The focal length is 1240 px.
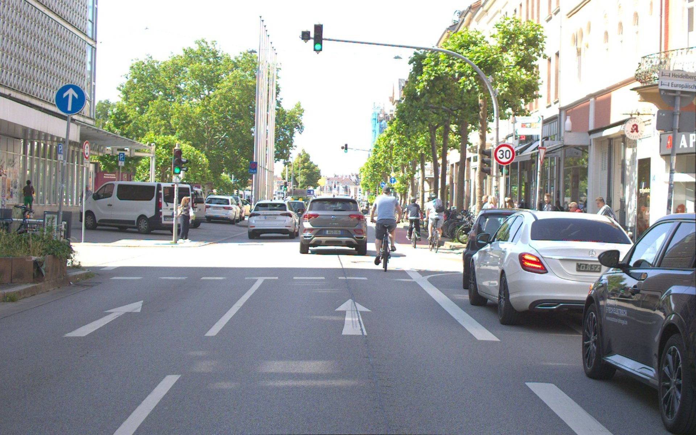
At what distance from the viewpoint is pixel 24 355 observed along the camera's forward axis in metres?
11.9

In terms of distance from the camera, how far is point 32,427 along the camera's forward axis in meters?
8.20

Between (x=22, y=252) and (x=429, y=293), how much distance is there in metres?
6.64

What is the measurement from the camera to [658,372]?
9.23 meters

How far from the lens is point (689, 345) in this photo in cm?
831

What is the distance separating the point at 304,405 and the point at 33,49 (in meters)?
44.8

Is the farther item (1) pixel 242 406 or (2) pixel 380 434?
(1) pixel 242 406

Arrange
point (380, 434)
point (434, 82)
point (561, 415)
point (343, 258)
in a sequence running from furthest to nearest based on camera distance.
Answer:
point (434, 82) → point (343, 258) → point (561, 415) → point (380, 434)

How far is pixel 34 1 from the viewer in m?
51.4

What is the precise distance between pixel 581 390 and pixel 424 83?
42638 millimetres

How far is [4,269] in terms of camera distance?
62.6ft

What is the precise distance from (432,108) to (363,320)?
4136 centimetres

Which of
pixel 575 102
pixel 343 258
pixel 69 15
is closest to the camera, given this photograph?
pixel 343 258

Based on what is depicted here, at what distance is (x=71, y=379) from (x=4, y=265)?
9.37 m

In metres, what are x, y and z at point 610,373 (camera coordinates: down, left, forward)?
(1.36, -2.26, 10.59)

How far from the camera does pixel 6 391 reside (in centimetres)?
966

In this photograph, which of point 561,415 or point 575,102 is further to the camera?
point 575,102

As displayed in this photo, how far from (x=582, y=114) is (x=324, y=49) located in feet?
60.0

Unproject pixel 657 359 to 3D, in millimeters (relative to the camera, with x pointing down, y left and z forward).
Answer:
(1089, -2338, 9306)

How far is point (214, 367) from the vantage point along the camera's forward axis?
35.9 ft

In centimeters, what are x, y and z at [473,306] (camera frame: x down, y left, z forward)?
(135, -185, 1797)

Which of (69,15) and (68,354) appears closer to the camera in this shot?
(68,354)

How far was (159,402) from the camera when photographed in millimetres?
9102
